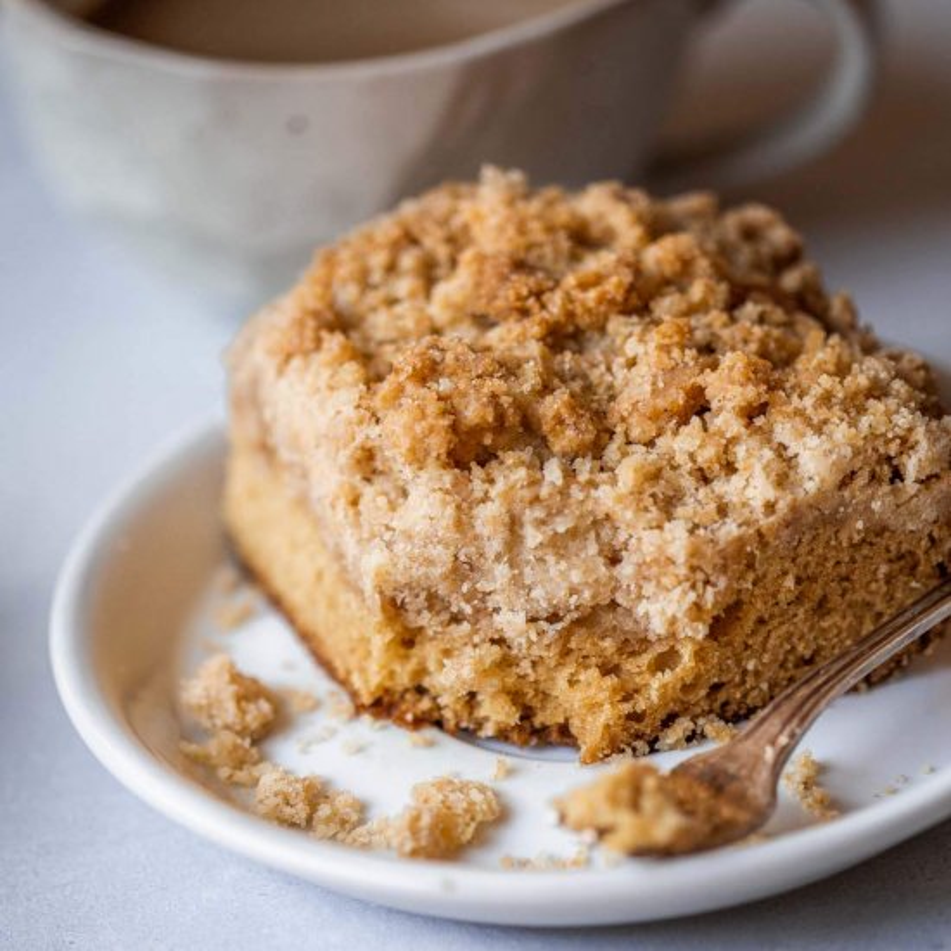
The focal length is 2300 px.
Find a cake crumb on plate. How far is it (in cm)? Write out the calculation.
Position in the image: (229, 699)
Opposite edges: (191, 678), (272, 723)
Size in pixels = √((272 − 191)² + (723 − 678)²) = 93 px
Physical size ≈ 1.3 cm
Depth = focal length × physical size ÷ size in pixels = 2300 × 1.3 ÷ 93 = 32.2 cm
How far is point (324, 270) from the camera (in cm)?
34.2
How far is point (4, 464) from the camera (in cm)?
40.9
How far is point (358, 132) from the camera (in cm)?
39.2
